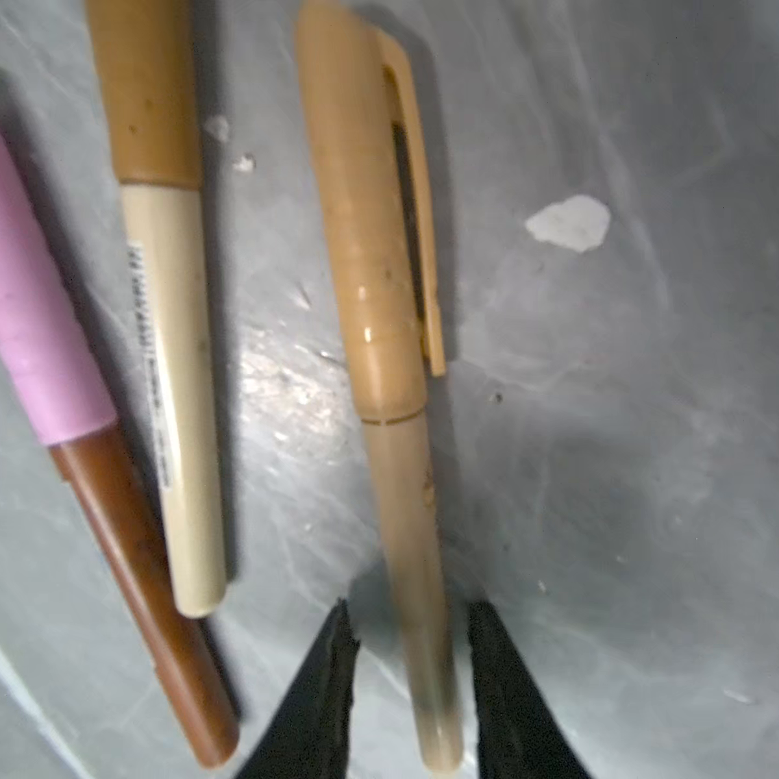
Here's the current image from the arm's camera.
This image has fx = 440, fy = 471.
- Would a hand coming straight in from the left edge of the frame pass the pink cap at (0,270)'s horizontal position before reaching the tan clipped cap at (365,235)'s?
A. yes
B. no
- A. yes
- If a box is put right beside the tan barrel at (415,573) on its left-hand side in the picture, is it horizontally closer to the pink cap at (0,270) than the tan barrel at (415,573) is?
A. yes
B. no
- A. yes
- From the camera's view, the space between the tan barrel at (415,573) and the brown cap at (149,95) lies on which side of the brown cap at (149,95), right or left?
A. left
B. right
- B. right
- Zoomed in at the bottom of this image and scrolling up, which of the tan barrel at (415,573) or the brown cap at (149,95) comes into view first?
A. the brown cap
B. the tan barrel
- B. the tan barrel
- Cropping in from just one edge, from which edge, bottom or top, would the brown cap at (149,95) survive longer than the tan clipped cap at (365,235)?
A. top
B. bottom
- B. bottom
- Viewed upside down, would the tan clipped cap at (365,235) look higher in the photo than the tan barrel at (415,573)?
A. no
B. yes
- A. no
